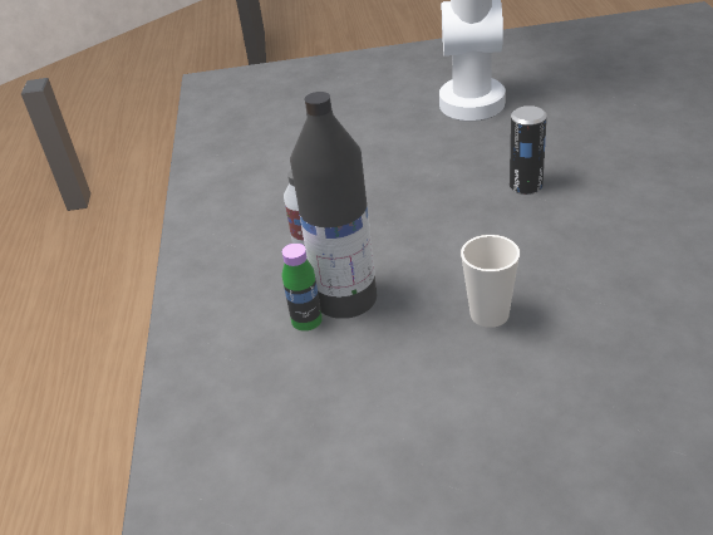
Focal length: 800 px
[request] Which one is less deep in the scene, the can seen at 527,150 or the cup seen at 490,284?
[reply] cup
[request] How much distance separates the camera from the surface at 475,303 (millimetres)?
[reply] 1029
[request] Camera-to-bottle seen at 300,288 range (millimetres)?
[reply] 1031
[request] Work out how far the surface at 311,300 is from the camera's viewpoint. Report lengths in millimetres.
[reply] 1052
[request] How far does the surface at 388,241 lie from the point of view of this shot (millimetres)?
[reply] 1212
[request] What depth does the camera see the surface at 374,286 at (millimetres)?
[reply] 1098
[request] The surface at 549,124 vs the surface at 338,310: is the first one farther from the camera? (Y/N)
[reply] Y
